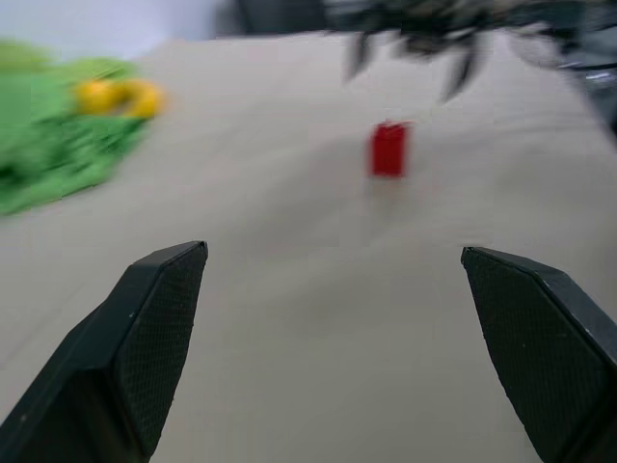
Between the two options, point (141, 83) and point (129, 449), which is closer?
point (129, 449)

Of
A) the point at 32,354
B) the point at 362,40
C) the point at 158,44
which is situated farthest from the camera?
the point at 158,44

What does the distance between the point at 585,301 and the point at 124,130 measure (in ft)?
1.539

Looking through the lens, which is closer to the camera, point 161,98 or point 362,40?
point 362,40

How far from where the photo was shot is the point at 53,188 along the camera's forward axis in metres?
0.393

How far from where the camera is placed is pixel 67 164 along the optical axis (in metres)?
0.403

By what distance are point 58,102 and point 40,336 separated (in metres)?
0.269

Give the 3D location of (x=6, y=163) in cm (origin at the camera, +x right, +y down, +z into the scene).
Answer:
(-29.5, -6.8, 36.6)

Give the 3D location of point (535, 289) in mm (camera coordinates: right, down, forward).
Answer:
(43, 11, 71)

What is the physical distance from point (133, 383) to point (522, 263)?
79mm

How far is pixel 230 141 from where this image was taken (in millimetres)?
455

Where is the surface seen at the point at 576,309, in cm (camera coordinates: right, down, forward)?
(4.6, 1.3, 6.5)

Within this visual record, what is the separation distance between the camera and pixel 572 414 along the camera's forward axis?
0.063 m

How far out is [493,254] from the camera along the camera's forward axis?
9.1 cm

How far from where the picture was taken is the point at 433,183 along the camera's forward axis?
1.085 feet

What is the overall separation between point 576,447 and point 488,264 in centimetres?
4.0

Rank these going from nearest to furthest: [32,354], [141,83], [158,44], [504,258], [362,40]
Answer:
[504,258]
[32,354]
[362,40]
[141,83]
[158,44]

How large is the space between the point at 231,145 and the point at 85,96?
0.730 feet

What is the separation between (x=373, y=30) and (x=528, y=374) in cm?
32.2

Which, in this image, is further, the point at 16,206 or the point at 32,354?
the point at 16,206

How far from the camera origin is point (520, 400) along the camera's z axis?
7.6 centimetres

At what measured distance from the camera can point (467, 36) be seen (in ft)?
1.002

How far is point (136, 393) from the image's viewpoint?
62mm
